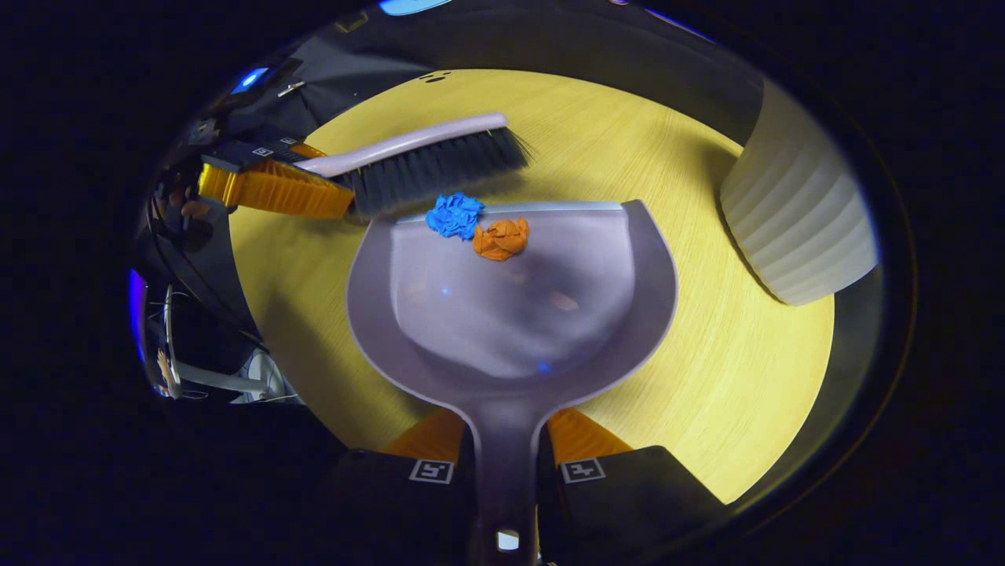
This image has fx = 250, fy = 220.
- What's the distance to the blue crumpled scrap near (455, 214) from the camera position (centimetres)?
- 17.5 centimetres
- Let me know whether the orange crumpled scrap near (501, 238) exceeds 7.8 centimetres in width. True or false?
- False
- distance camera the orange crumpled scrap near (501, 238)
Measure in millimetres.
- 170 millimetres
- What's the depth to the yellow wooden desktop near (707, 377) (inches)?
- 5.2 inches
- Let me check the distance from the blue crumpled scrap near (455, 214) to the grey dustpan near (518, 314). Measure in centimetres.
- 9.4 centimetres
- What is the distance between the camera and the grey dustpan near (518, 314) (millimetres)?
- 161 millimetres
